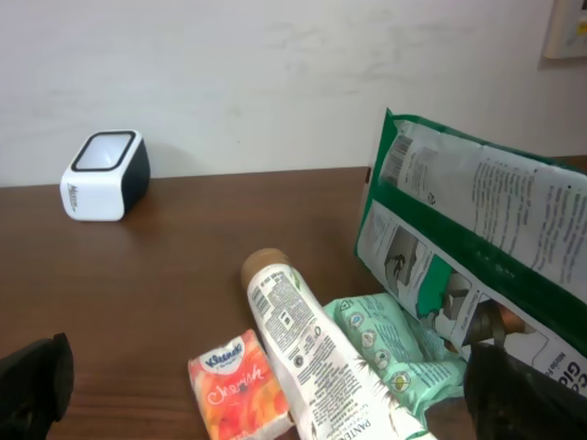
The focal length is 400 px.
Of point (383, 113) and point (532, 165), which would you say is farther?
point (383, 113)

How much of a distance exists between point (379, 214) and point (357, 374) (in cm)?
13.5

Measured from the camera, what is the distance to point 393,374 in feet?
0.80

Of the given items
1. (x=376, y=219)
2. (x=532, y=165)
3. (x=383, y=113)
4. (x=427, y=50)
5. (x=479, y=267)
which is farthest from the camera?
(x=383, y=113)

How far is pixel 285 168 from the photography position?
624 millimetres

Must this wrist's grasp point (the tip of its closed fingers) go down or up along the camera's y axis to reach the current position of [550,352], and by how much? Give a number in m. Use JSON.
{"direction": "down", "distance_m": 0.022}

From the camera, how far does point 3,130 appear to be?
0.59 meters

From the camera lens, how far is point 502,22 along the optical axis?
52.5 centimetres

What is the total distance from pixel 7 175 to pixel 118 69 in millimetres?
281

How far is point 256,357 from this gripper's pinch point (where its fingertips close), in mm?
189

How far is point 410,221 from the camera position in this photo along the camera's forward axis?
11.19 inches

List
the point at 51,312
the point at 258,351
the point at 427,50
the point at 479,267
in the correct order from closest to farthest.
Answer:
the point at 479,267
the point at 258,351
the point at 51,312
the point at 427,50

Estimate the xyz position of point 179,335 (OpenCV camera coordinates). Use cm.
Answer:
(-9.8, 9.9, 33.2)

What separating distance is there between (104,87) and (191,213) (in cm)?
23.8

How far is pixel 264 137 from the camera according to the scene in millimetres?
599

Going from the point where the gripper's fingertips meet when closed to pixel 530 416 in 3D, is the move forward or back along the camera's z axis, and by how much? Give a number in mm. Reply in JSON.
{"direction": "back", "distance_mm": 18}

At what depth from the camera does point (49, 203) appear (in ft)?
1.86

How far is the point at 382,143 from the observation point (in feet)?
1.07

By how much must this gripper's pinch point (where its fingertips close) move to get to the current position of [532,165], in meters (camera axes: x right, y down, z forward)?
(0.114, -0.059, 0.091)

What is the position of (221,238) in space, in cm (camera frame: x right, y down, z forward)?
(-8.5, 2.2, 46.2)

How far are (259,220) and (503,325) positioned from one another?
32.9cm

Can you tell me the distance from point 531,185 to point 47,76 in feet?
2.05

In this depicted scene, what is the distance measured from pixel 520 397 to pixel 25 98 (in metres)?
0.70

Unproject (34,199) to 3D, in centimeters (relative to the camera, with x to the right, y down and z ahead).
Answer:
(-40.5, -3.1, 58.4)

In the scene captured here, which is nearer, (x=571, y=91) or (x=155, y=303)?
(x=155, y=303)

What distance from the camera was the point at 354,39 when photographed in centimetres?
53.3
